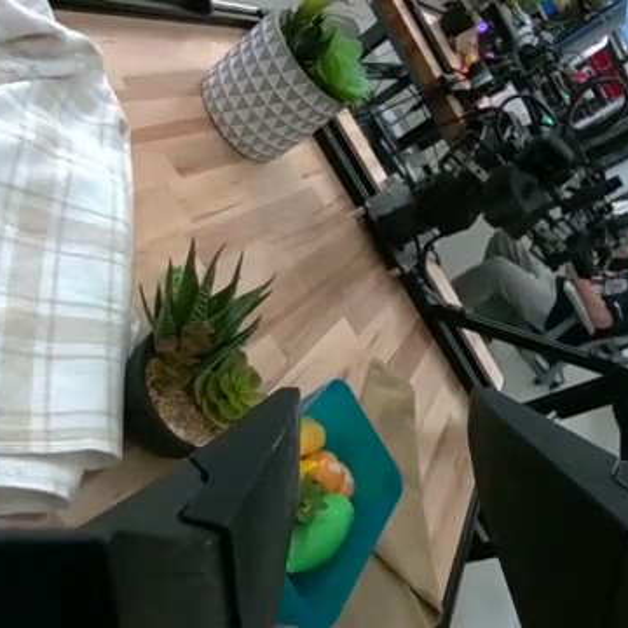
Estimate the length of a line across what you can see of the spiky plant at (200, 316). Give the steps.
Real size ≈ 6.7 cm
Opposite edges: (165, 276), (230, 351)
Apparent size = √((230 - 165)² + (351 - 276)²) = 99 px
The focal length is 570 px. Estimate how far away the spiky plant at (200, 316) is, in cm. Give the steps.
Depth = focal length · real size / apparent size = 570 · 6.7 / 99 = 38.6 cm
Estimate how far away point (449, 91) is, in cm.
173.8
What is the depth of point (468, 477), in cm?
80.9
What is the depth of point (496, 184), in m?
0.653
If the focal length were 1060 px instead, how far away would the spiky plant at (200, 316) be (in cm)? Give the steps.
Depth = focal length · real size / apparent size = 1060 · 6.7 / 99 = 71.7 cm
